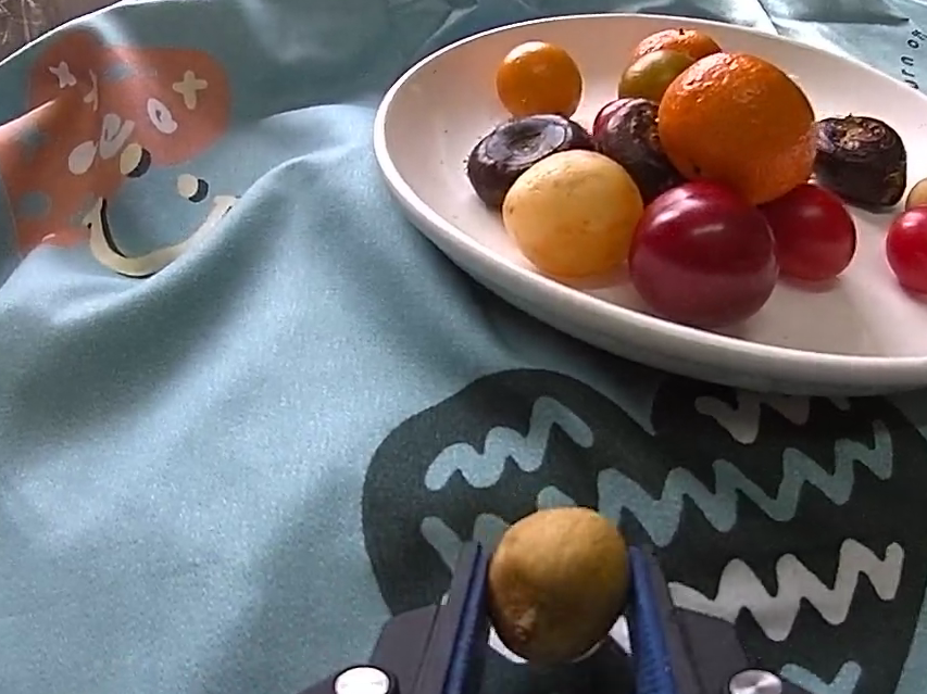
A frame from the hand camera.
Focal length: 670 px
Query: With 12 o'clock as straight ahead, which is closer to the direction of the blue patterned cloth at 66,462 for a viewer at the camera looking where it looks: 3 o'clock or 9 o'clock?
1) 3 o'clock 2) 9 o'clock
Result: 2
Query: For someone facing the lens head-on, which arm, left or right, would have to reach across their body to touch the blue patterned cloth at 66,462?
1) left 2) right
Result: 1
